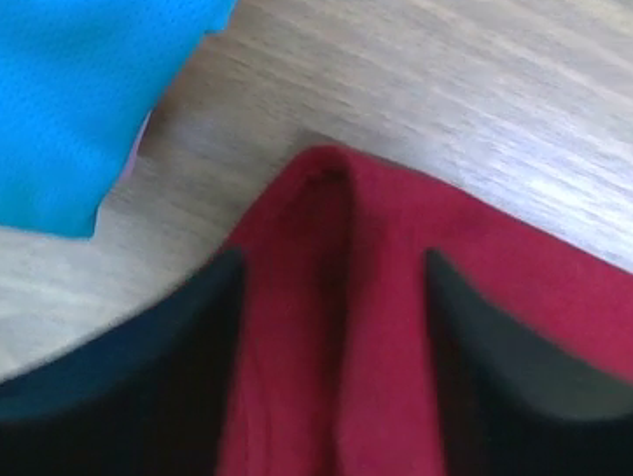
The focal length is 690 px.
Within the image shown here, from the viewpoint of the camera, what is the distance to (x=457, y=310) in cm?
12.5

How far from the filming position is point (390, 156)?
0.182 meters

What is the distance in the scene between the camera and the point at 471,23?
17.5 centimetres

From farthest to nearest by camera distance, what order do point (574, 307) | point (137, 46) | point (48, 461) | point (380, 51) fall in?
point (574, 307) > point (380, 51) > point (137, 46) > point (48, 461)

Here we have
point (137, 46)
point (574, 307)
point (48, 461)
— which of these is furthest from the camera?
point (574, 307)

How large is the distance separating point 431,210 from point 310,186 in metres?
0.033

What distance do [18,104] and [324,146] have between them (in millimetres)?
79

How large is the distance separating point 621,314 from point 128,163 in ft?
0.477

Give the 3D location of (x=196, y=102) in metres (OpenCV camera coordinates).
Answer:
(-0.030, -0.035, 0.174)

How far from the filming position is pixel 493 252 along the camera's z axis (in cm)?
19.0

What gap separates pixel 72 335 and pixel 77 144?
7.2 centimetres

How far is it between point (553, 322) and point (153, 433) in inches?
5.26

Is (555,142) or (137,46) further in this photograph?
(555,142)

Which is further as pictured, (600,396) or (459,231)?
(459,231)

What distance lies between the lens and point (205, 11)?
116 mm

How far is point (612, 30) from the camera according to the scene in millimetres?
180

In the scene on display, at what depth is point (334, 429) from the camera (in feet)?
0.647

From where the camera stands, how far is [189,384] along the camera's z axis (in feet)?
0.393

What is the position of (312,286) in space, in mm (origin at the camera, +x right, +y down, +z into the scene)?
(-1, 13, 187)

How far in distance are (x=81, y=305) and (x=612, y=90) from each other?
0.510ft

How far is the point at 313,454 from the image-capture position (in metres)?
0.199

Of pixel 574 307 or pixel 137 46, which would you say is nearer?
pixel 137 46

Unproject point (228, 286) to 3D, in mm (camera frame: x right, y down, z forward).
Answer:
(-19, 10, 150)
